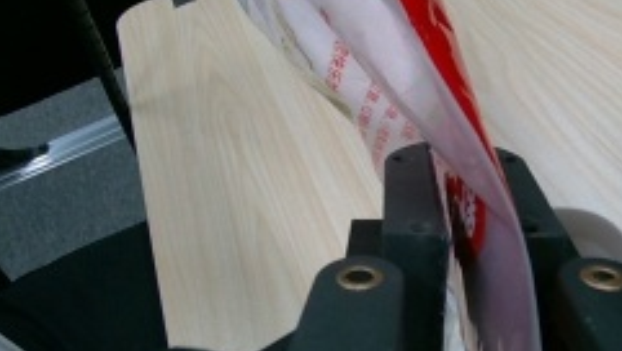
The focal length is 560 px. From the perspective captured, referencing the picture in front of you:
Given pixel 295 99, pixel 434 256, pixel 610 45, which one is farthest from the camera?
pixel 295 99

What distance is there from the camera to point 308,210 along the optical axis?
0.348 meters

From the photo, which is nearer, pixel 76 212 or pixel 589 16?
pixel 589 16

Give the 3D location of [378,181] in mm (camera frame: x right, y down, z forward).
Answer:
(42, 4, 344)

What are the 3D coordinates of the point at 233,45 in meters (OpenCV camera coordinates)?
(-0.063, -0.108, 0.478)

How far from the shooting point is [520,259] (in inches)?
2.88

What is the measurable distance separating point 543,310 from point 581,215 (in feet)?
0.380

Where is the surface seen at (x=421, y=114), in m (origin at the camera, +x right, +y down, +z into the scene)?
(0.018, -0.010, 0.091)

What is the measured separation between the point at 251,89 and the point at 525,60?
0.667ft

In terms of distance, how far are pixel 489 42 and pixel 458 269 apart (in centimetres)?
33.6

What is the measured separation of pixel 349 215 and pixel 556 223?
25.8cm

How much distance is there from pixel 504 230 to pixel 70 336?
1.354 feet

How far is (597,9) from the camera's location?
0.377 meters

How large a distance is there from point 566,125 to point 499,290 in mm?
282

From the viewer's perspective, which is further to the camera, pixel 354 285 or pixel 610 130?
pixel 610 130

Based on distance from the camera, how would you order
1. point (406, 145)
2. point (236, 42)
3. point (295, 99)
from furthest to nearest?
point (236, 42) → point (295, 99) → point (406, 145)

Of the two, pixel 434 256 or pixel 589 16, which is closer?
pixel 434 256

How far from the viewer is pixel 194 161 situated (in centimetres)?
40.6

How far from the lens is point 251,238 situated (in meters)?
0.348

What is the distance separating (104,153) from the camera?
140.8cm

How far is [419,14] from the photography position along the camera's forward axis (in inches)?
3.54

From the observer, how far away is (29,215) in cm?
135.6

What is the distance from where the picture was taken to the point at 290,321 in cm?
30.6
